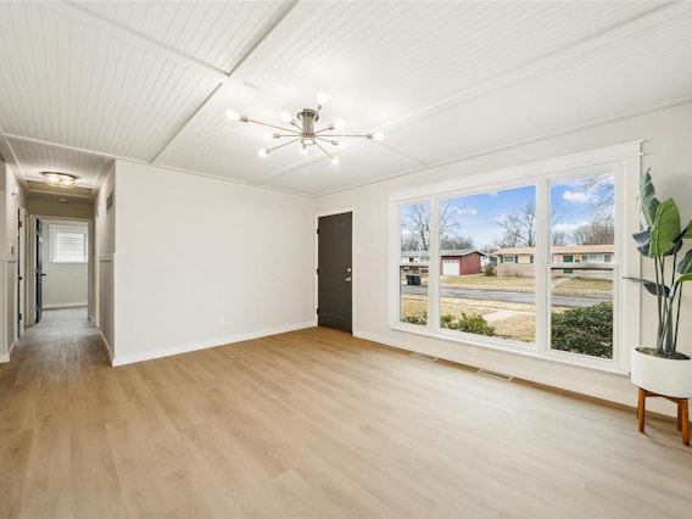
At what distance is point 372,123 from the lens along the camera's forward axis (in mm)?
2880

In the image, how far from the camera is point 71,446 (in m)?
2.23

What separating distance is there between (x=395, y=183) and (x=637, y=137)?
2.79 m

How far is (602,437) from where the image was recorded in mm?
2147

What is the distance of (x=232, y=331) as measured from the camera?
4967 millimetres

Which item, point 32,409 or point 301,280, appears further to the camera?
point 301,280

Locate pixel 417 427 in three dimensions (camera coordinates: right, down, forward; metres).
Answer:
(0.58, 1.35, 2.37)

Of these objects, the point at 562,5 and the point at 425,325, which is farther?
the point at 425,325

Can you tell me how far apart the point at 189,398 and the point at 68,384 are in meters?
1.51

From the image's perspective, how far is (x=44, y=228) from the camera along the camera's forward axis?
8667 millimetres

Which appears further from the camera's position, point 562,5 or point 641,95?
point 641,95

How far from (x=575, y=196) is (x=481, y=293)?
59.8 inches

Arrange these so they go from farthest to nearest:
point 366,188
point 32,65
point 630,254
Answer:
point 366,188, point 630,254, point 32,65

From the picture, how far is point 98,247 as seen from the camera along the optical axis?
5.88 metres

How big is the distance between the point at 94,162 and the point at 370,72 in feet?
14.0

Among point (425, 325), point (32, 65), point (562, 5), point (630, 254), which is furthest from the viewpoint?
point (425, 325)

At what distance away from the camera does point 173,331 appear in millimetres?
4397

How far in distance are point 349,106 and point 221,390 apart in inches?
119

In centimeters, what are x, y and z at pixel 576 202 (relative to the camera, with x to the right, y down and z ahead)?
(243, -60, 300)

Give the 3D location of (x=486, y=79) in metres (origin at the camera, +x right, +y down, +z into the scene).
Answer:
(1.05, -1.33, 2.15)

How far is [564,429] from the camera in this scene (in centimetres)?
227

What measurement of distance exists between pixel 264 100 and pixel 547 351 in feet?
12.2

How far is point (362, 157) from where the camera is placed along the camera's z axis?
3843 mm
